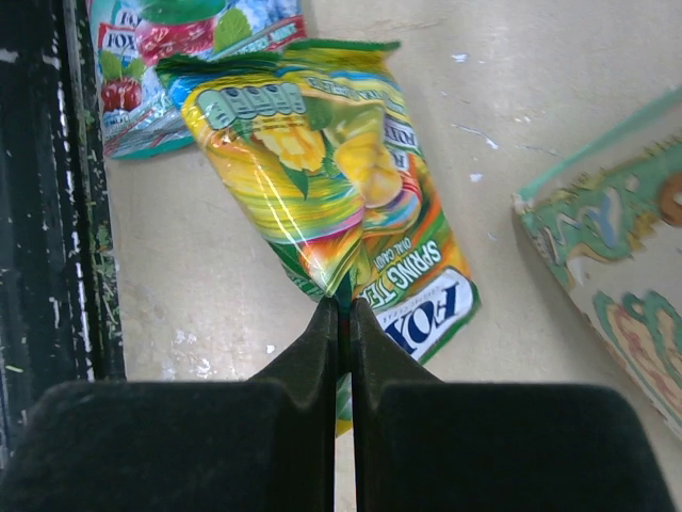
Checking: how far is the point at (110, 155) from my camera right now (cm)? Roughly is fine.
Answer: 25 cm.
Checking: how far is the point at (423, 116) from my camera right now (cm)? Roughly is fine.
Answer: 25 cm.
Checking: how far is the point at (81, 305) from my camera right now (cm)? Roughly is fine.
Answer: 27 cm.
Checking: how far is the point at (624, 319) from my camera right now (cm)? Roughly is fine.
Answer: 18 cm.
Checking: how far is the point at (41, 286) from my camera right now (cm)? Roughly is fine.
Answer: 27 cm.
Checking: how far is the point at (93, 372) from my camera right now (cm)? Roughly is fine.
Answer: 27 cm.
